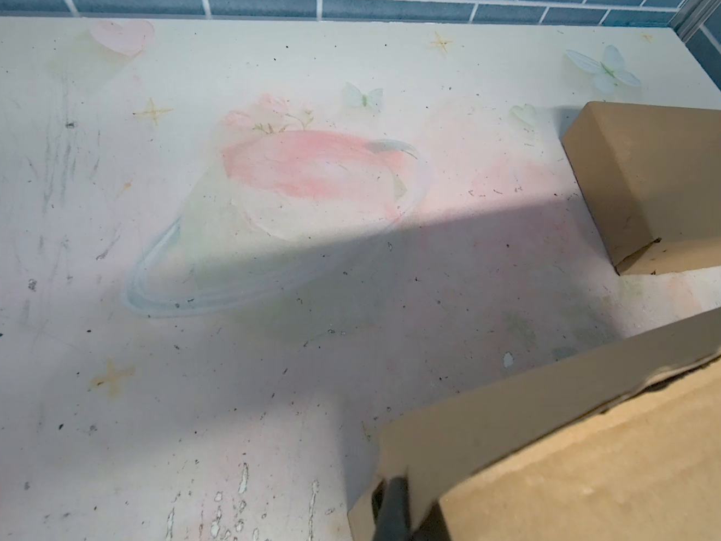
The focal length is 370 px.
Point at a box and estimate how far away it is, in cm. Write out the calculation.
Pixel: (700, 191)
Edge pixels: (691, 109), (713, 265)
Span in pixels = sqrt((713 - 691)^2 + (265 - 109)^2) = 158 px
Real span: about 17.6 cm
Distance from the camera = focal length * real span / span in pixels = 370 * 17.6 / 158 = 41.2 cm
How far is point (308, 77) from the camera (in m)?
0.39
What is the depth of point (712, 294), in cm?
40.1
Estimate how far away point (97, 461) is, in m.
0.22
